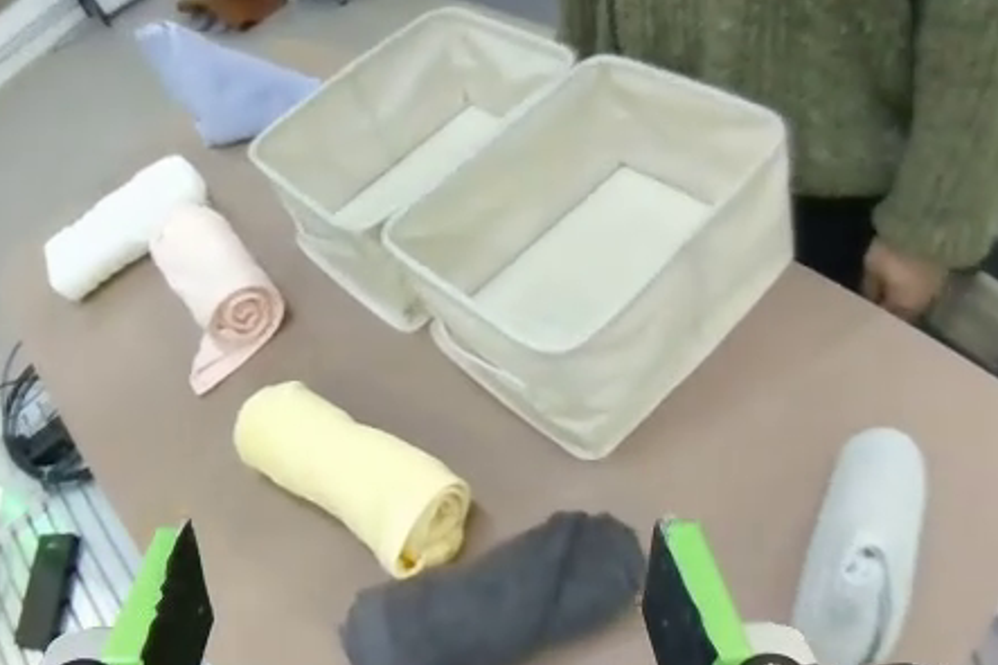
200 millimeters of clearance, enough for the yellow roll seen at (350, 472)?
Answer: yep
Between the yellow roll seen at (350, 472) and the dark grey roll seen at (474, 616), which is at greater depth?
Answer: The yellow roll, I'd say.
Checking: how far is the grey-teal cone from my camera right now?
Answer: Its depth is about 334 millimeters.
